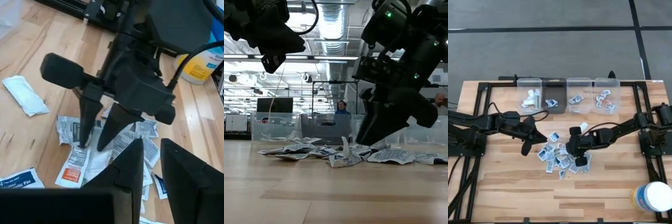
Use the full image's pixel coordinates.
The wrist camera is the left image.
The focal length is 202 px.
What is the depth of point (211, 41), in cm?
47.2
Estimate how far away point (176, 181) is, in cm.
7.9
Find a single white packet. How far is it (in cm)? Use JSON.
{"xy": [25, 95], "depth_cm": 31.3}
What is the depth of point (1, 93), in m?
0.301
